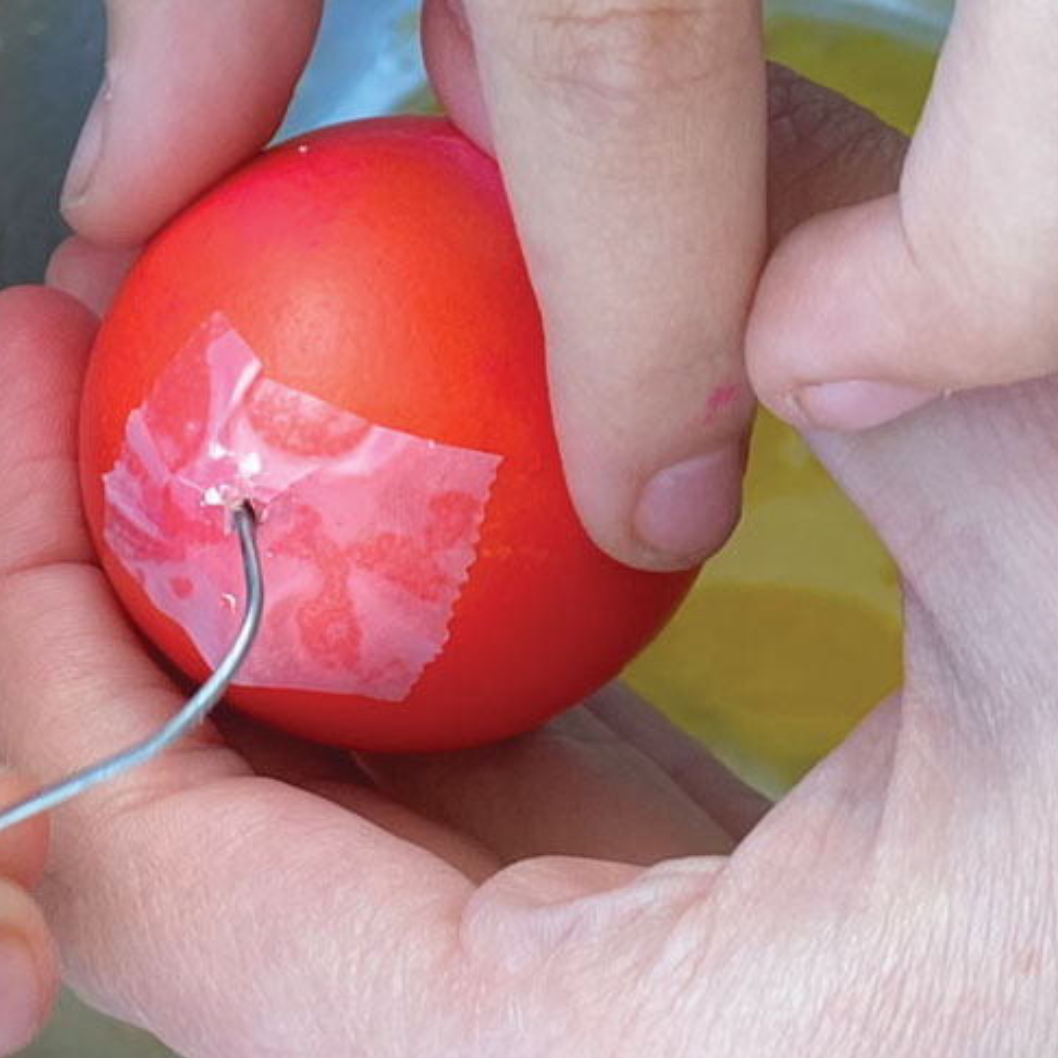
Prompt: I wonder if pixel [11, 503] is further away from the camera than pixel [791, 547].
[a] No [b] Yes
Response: a

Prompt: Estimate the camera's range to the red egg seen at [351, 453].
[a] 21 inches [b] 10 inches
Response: b

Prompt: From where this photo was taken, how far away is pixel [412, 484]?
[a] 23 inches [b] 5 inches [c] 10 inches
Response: c

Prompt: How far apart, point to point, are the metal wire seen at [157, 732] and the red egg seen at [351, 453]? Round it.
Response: 1 inch

